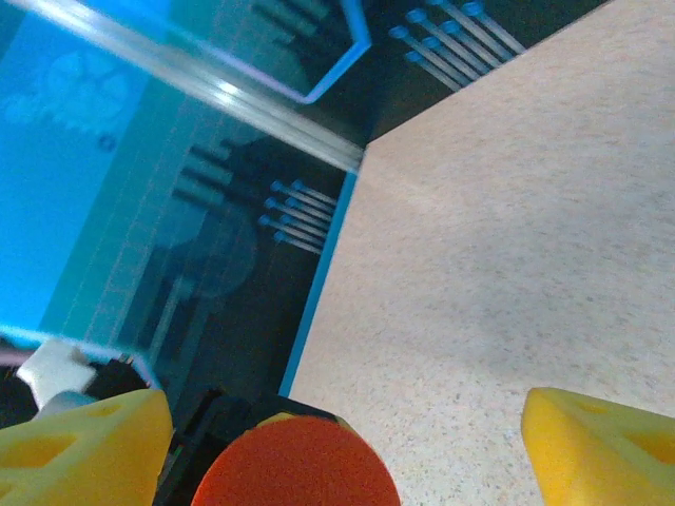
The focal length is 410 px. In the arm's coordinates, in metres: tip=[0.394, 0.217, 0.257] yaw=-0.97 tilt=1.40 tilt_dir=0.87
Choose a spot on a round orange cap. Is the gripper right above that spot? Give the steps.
Round orange cap: pixel (295, 468)
Spot straight below the gripper: right of the image
Gap right in the image ≈ -0.022 m
Gap up in the image ≈ -0.007 m
Image right, in the arm's axes = (cos(yaw), sin(yaw)) = (cos(-0.97), sin(-0.97)) = (0.565, -0.825)
Image up, in the arm's axes = (-sin(yaw), cos(yaw)) = (0.825, 0.565)
Move = gap right × image right + gap up × image up = -0.022 × (0.565, -0.825) + (-0.007) × (0.825, 0.565) = (-0.018, 0.014) m
New position = tip + move = (0.394, 0.217) + (-0.018, 0.014) = (0.376, 0.231) m
Length of the move = √((-0.018)² + 0.014²) = 0.023 m
Lined up (within 0.02 m)? 0.023 ≥ 0.02, so no
